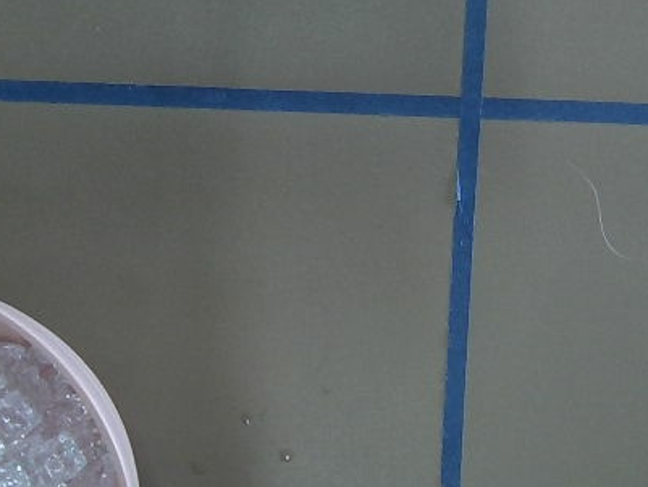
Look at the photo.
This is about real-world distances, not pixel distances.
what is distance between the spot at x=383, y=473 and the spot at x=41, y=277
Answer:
Straight line: 193 mm.
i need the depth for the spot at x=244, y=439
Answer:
About 362 mm.
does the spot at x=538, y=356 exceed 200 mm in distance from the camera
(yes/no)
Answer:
yes
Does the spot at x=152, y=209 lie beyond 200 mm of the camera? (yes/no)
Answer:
yes
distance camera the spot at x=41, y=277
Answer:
Looks like 361 mm.
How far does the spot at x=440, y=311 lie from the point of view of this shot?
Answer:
I'd estimate 362 mm.
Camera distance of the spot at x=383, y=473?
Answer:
It's about 362 mm away.
